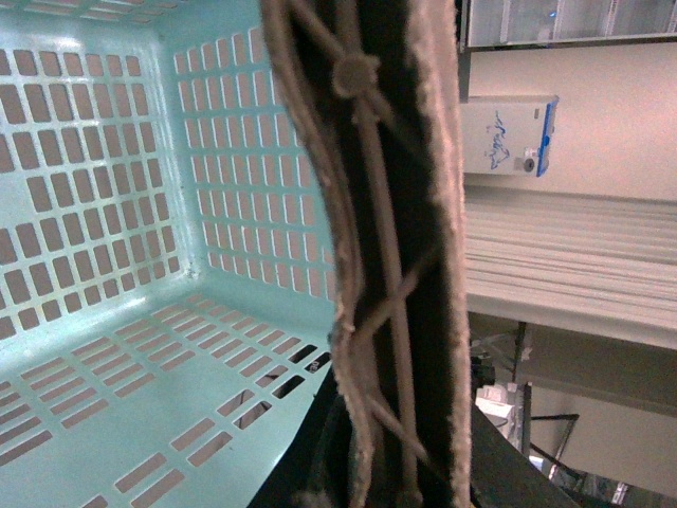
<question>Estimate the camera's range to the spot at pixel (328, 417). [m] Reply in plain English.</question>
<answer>Maybe 0.079 meters.</answer>
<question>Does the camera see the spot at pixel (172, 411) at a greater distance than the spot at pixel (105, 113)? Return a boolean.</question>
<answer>False</answer>
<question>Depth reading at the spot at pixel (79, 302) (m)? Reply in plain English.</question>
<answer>0.303 meters, roughly.</answer>
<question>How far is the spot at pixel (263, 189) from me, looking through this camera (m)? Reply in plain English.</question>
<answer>0.301 meters from the camera.</answer>
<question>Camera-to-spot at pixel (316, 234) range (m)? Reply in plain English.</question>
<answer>The depth is 0.288 meters.</answer>
